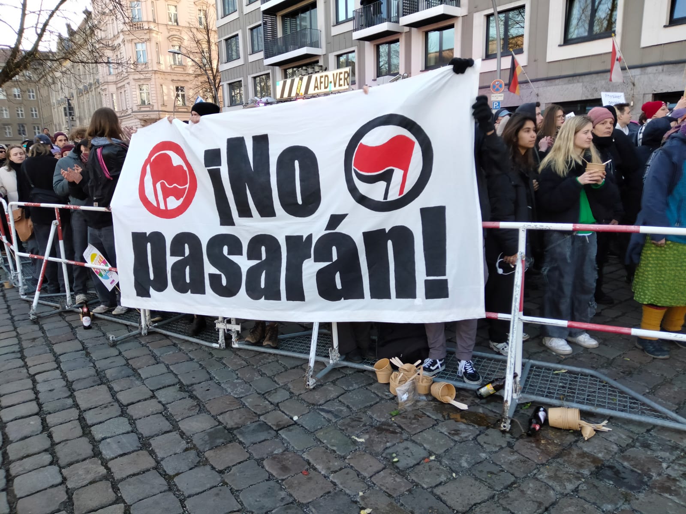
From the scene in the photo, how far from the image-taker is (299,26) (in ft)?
99.7

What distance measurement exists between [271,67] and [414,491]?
3264cm

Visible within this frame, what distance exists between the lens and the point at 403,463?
263 cm

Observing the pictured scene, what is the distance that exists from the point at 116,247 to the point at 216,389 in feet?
6.05

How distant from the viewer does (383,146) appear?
3.20 metres

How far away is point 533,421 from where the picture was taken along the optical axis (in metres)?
2.85

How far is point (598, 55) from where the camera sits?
15328 millimetres

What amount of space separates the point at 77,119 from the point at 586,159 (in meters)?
88.7

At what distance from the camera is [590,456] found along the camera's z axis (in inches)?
103

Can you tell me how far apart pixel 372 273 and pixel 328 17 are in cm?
2718

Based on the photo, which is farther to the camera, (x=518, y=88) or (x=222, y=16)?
(x=222, y=16)

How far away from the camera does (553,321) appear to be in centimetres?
284

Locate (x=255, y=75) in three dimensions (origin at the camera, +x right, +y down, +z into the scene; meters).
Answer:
(-6.10, -12.73, 33.03)

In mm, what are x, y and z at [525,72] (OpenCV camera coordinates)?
(6724, -6819, 17406)

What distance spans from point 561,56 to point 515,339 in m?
16.5

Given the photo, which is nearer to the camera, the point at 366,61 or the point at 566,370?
the point at 566,370

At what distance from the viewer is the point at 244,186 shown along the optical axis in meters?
3.72

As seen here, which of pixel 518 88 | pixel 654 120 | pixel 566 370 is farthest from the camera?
pixel 518 88

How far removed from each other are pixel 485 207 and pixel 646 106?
17.5 ft

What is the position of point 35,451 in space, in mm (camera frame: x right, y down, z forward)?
(-1872, 1187, 2877)

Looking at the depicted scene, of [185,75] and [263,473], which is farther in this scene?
[185,75]

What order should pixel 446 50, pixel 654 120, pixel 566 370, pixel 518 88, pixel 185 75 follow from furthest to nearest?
1. pixel 185 75
2. pixel 446 50
3. pixel 518 88
4. pixel 654 120
5. pixel 566 370

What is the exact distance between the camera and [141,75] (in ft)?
174
